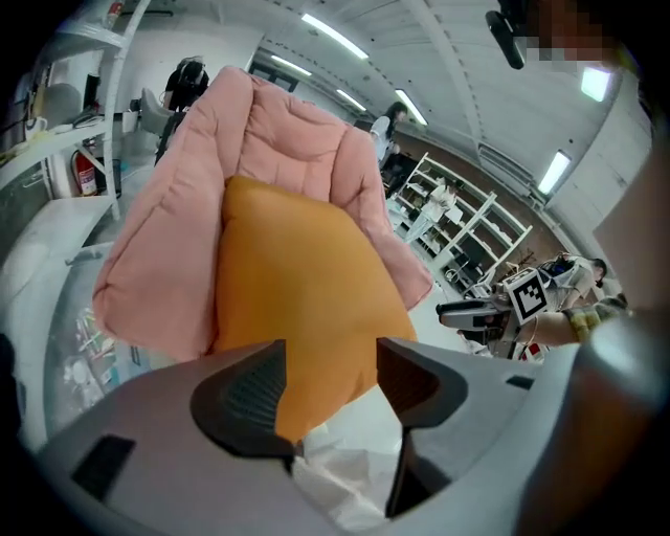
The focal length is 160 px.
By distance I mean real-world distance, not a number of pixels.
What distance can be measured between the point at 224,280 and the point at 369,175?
0.59 m

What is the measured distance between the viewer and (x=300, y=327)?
0.590 ft

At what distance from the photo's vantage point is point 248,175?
0.41 m

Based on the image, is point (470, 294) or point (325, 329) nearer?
point (325, 329)

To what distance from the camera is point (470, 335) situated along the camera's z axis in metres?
0.21

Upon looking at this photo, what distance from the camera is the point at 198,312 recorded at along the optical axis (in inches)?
5.95

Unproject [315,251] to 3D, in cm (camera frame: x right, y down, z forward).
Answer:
(-2.7, -2.1, 25.5)

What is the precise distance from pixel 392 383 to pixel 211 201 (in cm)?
32.7

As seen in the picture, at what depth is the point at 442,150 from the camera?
3257 millimetres

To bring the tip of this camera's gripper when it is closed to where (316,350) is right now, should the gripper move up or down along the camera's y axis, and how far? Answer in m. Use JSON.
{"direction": "down", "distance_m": 0.049}

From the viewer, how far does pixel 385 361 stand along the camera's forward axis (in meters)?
0.08

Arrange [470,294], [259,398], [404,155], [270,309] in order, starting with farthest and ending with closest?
[404,155], [470,294], [270,309], [259,398]

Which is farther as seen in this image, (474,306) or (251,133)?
(251,133)

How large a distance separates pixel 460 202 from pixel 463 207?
14.8 cm

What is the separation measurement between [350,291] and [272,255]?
0.423ft

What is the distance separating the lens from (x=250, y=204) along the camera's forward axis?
0.824ft

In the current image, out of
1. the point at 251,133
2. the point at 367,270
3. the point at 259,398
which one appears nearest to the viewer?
the point at 259,398

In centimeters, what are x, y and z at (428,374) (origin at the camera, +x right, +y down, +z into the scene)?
(3.5, 4.0, 4.5)

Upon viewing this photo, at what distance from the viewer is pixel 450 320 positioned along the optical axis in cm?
22.1

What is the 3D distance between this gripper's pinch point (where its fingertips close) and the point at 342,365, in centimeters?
10.5

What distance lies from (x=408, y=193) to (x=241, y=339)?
4837 millimetres

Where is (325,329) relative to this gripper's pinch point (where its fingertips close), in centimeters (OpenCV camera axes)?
(-1.7, 3.0, 8.3)

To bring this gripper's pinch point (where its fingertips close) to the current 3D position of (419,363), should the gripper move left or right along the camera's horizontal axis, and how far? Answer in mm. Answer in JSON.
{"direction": "right", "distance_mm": 26}

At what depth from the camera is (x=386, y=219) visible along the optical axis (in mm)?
535

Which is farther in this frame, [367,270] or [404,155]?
[404,155]

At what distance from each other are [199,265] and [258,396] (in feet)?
0.57

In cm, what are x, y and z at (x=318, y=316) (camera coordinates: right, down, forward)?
(-1.8, 6.8, 19.8)
